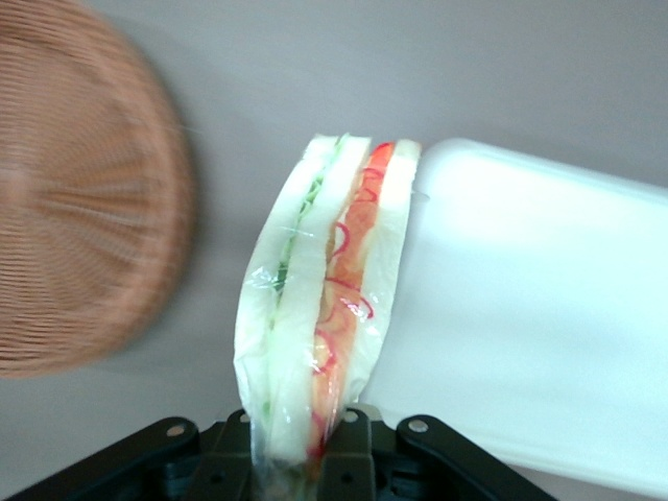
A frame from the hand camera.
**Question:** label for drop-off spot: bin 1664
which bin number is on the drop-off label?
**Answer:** The drop-off label says bin 1664.

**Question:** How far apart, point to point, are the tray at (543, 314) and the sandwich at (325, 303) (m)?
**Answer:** Approx. 0.289m.

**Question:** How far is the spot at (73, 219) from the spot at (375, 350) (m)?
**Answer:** Approx. 0.307m.

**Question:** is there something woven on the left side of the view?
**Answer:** Yes, there's a round brown woven item on the left.

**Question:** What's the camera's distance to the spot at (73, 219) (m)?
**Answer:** Approx. 0.326m.

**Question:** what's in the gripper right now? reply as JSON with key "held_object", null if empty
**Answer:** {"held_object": "sandwich in clear plastic wrap"}

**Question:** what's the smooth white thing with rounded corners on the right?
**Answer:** A white plastic tray

